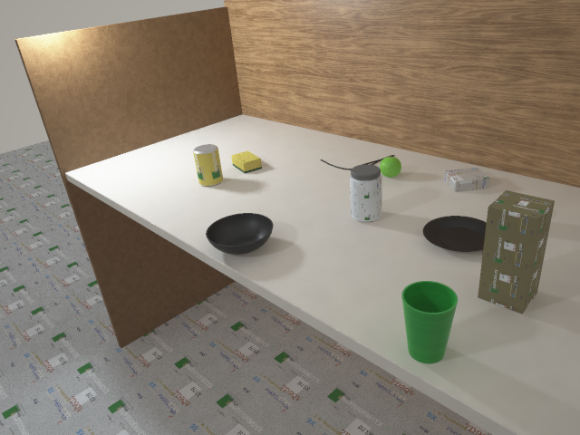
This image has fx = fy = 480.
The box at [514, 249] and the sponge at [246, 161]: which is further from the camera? the sponge
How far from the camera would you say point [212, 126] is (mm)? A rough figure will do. 1988mm
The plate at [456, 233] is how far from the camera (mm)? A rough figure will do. 1058mm
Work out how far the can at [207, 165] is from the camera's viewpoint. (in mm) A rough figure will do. 1392mm
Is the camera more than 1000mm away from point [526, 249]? nope
